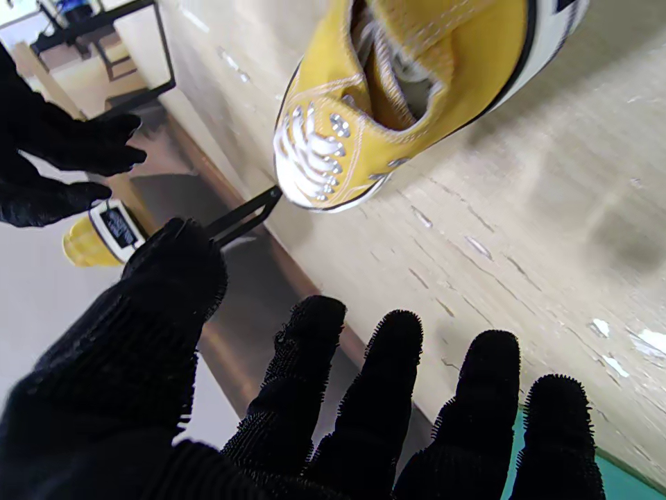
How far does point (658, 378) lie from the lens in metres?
0.161

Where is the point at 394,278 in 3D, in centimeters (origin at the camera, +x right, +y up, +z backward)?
(5.5, -2.6, -34.2)

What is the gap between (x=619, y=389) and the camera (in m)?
0.184

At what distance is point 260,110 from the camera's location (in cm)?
38.5

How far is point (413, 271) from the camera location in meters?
0.302

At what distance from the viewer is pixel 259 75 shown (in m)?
0.338

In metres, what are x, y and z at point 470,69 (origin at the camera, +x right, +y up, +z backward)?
(0.033, 0.044, -0.094)

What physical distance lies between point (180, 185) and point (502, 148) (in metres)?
0.731

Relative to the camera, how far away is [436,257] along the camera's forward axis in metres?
0.262

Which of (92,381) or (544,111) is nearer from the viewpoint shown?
(92,381)

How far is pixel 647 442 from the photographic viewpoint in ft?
0.615

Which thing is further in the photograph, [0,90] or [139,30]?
[139,30]

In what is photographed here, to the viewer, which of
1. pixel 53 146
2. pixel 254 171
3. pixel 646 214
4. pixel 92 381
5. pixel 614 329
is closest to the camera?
pixel 92 381

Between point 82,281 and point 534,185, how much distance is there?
701mm

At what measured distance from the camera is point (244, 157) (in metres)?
0.546

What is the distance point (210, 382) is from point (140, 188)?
17.10 inches

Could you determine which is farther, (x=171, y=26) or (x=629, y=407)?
(x=171, y=26)

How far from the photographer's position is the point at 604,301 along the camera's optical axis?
16.3cm

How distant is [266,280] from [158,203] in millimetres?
291

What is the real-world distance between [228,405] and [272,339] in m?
0.116

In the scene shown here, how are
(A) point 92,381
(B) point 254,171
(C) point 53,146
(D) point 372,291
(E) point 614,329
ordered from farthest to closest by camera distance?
(B) point 254,171
(D) point 372,291
(C) point 53,146
(E) point 614,329
(A) point 92,381

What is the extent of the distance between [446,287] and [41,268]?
68.5 centimetres

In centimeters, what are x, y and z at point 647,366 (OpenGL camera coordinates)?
(13.7, -5.1, -16.3)
